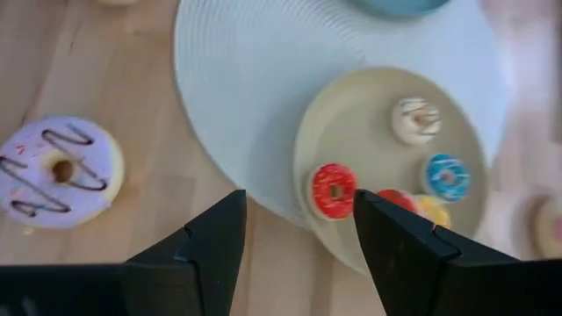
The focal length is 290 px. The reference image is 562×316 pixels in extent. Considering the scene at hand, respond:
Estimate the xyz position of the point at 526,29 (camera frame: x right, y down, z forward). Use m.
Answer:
(0.314, -0.164, 0.359)

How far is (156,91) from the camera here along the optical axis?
0.820 ft

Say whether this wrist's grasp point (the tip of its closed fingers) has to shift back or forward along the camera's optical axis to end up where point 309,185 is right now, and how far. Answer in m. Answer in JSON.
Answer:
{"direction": "forward", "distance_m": 0.135}

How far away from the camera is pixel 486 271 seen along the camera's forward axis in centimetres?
5.1

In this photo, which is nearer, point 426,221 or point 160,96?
point 426,221

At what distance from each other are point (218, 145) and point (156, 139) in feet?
0.17

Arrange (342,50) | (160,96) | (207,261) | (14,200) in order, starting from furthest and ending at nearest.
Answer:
1. (342,50)
2. (160,96)
3. (14,200)
4. (207,261)

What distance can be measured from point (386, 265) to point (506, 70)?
0.38 meters

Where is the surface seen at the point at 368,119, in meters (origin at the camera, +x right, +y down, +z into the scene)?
(0.088, -0.038, 0.282)

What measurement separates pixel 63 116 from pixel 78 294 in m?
0.22

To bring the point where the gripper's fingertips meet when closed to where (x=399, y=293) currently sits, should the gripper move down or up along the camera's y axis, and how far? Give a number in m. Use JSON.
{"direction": "down", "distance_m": 0.019}

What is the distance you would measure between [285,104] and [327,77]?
0.179 feet

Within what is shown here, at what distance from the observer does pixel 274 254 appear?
247 millimetres

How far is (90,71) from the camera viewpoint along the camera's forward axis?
241mm

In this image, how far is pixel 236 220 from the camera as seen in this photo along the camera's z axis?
84 millimetres

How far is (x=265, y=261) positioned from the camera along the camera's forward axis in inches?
9.63

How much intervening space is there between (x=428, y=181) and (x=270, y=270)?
0.550 feet

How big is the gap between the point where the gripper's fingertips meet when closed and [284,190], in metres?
0.15

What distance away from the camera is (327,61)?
29.0 cm

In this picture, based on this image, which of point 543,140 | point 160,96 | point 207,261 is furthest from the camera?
point 543,140

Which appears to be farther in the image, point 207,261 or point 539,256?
point 539,256

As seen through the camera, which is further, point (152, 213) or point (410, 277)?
point (152, 213)

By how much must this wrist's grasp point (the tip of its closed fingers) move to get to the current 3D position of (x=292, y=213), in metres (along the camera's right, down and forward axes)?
(0.002, 0.031, 0.145)

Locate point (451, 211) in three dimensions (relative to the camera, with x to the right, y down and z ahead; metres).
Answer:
(0.166, 0.051, 0.272)

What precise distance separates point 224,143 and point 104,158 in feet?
0.30

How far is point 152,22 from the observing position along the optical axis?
10.23 inches

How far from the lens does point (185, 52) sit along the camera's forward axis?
261 mm
